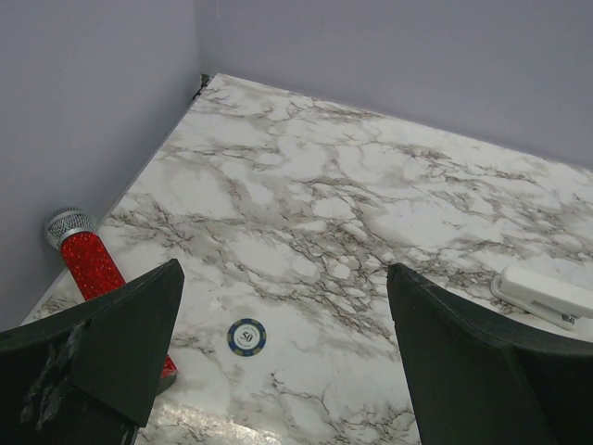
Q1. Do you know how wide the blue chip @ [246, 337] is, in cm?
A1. 4.0 cm

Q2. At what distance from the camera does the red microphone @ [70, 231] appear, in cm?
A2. 37.7 cm

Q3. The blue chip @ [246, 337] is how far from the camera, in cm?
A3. 37.4 cm

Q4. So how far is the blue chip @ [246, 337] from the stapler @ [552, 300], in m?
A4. 0.345 m

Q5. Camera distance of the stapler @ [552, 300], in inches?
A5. 16.0 in

